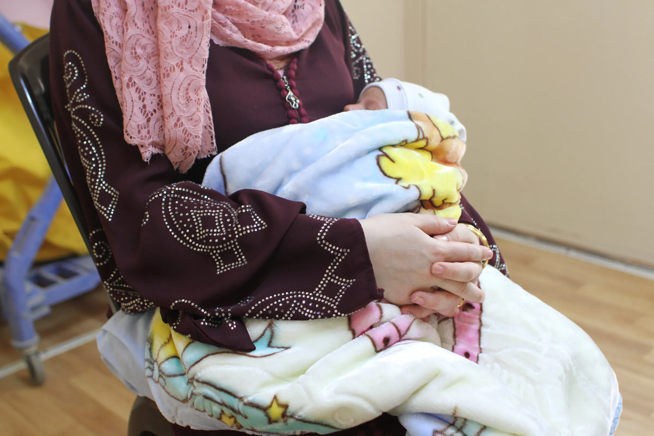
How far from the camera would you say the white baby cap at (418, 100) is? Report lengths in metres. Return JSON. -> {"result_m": 1.133}
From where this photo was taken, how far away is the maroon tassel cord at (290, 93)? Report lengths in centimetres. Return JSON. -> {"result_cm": 110.3}
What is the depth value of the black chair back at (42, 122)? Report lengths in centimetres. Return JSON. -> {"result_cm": 100.5}
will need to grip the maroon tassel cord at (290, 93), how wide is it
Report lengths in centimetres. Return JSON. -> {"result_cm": 2.3}
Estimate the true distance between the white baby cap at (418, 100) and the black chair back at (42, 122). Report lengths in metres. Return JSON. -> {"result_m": 0.503}
